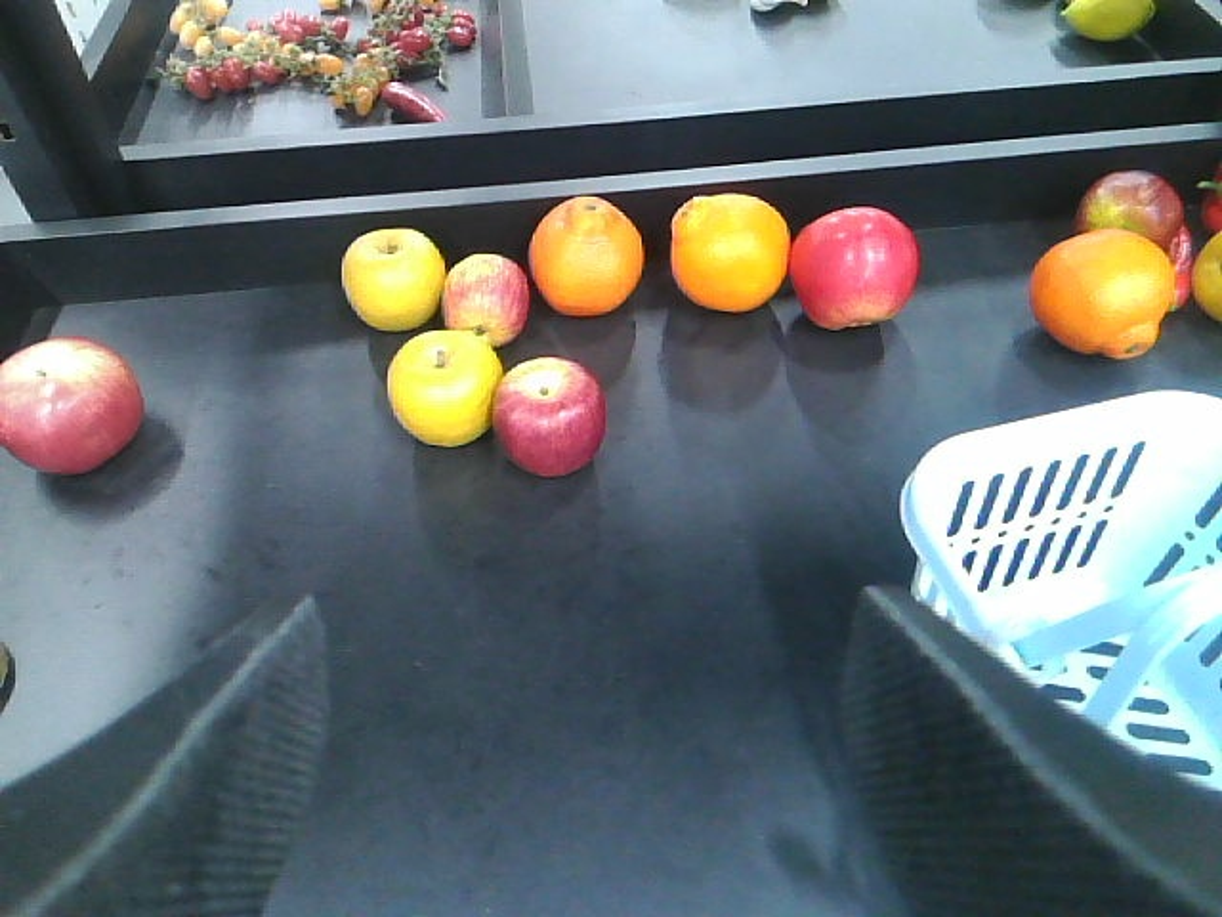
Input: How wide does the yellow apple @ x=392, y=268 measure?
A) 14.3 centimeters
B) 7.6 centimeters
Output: B
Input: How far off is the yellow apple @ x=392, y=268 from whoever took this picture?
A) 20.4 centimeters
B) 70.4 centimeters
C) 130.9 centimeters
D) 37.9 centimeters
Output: B
